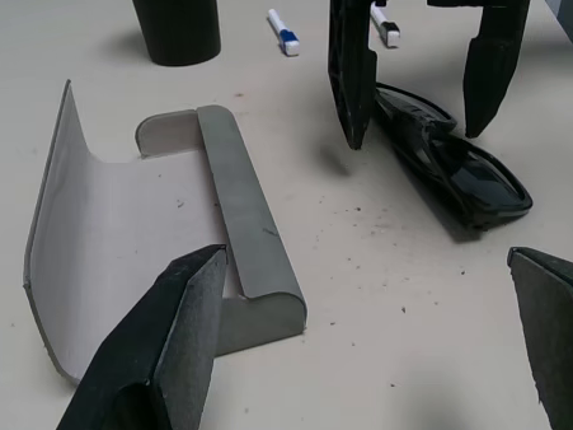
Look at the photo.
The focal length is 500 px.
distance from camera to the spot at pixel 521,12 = 0.23 m
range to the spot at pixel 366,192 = 0.25 m
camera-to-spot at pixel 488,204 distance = 0.21 m
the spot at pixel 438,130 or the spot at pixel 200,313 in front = the spot at pixel 200,313
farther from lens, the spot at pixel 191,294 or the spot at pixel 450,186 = the spot at pixel 450,186
